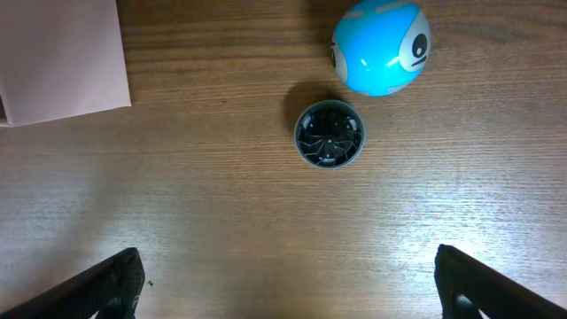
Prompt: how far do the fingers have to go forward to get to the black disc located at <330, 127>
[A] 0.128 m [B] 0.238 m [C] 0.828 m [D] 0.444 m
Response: A

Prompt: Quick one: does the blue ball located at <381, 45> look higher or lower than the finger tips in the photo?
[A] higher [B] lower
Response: A

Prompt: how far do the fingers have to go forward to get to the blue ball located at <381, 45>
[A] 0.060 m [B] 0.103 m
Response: B

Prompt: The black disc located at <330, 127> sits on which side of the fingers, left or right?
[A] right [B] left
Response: A

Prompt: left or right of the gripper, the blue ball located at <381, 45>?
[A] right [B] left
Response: A

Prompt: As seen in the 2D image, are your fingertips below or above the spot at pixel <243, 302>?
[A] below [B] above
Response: B

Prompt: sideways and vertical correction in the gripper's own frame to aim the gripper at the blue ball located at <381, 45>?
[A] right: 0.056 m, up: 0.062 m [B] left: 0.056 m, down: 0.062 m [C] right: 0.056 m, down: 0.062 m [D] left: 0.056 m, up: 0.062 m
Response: A

